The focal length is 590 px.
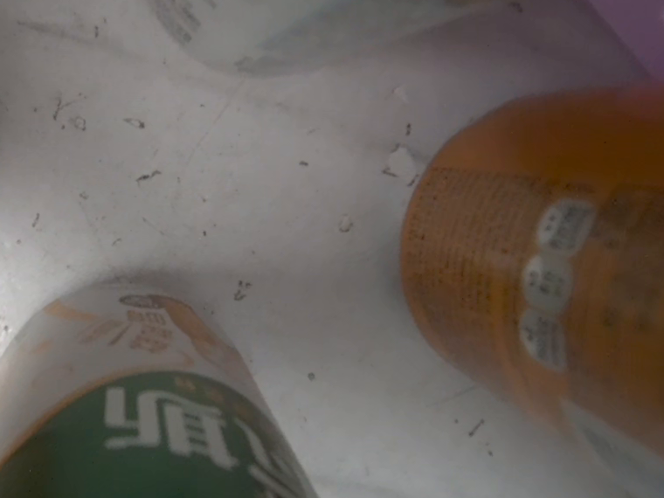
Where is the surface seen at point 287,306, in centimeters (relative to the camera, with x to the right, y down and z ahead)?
(-1.2, 1.3, 15.4)

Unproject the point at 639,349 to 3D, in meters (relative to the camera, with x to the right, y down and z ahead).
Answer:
(0.036, 0.012, 0.094)

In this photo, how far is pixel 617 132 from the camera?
11.3 centimetres

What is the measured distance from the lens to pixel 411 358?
16.8 cm

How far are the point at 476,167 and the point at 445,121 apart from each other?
26 mm

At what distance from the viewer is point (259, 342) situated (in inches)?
6.05

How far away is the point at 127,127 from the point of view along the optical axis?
0.437 feet

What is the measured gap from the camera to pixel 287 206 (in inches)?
5.89

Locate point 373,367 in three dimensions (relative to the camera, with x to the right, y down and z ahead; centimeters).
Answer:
(0.9, 2.8, 16.5)

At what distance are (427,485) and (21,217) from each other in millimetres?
125

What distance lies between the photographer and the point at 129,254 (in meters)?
0.14

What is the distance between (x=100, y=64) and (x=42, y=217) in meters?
0.04

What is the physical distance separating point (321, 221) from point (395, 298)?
0.089 feet

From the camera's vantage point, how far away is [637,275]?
9.5 cm

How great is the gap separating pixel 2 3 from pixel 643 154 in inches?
4.83

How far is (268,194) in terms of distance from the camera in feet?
0.48

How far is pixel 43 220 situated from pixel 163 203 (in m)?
0.03

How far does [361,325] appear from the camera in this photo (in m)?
0.16
